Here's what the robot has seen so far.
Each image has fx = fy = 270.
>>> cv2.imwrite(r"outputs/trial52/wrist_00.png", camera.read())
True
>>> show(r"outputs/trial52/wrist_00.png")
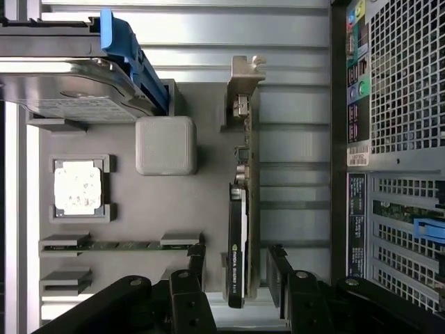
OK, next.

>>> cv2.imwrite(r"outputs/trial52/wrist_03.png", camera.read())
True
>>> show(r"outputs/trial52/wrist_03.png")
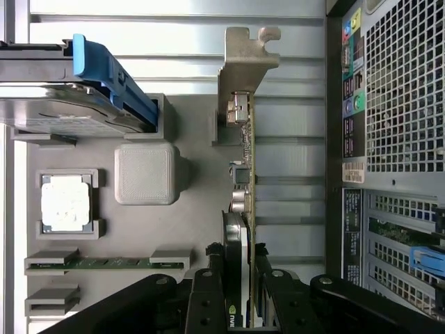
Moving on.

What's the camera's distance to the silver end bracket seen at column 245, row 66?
About 11.6 centimetres.
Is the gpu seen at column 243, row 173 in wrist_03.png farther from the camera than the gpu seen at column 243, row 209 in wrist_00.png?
No.
